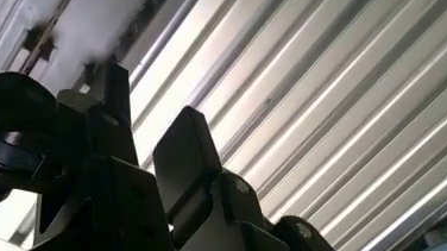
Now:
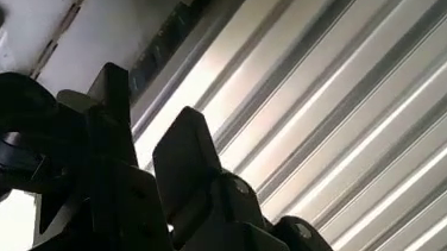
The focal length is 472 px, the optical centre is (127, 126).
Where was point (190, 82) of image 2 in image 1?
[181, 33]
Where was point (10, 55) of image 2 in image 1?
[33, 7]
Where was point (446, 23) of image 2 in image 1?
out of view
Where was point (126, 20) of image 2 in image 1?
out of view
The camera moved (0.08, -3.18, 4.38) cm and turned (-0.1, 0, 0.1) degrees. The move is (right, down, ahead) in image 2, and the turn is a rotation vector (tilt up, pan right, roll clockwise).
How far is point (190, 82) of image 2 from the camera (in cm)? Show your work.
In image 1: (181, 33)
Lens distortion: small
With the camera's turn undone = (181, 33) rotated by (0.1, 0, -0.1) degrees = (181, 32)
Disparity in y = 32 − 82 = -50 px
Pixels from centre = 32 − 126 = -94 px
Depth = (focal length × move down − pixels from centre × move ahead) / disparity = (472 × (-3.18) − (-94) × 4.38) / (-50) = (-1500.96 − (-411.72)) / (-50) = -1089.24 / (-50) = 21.8 cm
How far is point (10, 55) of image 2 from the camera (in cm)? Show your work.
In image 1: (33, 7)
Lens distortion: small
With the camera's turn undone = (33, 7) rotated by (0.1, 0, -0.1) degrees = (33, 6)
Disparity in y = 6 − 55 = -49 px
Pixels from centre = 6 − 126 = -120 px
Depth = (focal length × move down − pixels from centre × move ahead) / disparity = (472 × (-3.18) − (-120) × 4.38) / (-49) = (-1500.96 − (-525.6)) / (-49) = -975.36 / (-49) = 19.9 cm
